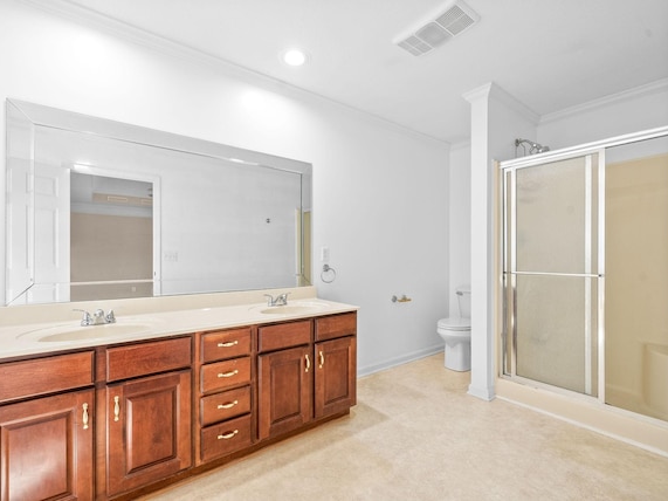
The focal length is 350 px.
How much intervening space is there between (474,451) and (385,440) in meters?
0.52

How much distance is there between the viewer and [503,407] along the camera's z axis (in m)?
2.69

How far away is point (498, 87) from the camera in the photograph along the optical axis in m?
2.89

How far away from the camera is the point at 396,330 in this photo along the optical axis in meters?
3.60

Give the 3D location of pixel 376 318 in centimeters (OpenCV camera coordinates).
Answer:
(40, 66, 340)

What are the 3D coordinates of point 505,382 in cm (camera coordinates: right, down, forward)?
(137, 105, 284)

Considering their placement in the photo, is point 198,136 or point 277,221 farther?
point 277,221

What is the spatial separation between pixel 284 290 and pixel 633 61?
3.00 metres

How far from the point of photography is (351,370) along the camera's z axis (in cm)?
246

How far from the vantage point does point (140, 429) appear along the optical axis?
1602mm

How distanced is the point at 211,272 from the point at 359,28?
183 centimetres

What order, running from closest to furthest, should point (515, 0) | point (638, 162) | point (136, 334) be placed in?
point (136, 334), point (515, 0), point (638, 162)

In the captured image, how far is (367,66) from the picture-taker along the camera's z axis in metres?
2.53

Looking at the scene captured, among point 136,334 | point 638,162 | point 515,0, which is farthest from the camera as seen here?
point 638,162

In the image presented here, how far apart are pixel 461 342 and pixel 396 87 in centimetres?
242

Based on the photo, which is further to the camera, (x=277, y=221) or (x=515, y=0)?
(x=277, y=221)

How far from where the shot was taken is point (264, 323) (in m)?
2.01

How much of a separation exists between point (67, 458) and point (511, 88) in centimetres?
370

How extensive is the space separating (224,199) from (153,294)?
799mm

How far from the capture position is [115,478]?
1.54 m

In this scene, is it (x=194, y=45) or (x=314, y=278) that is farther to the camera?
(x=314, y=278)

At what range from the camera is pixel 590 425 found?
2393 mm

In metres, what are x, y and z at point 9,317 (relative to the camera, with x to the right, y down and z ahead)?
(-1.64, 0.34, 1.71)
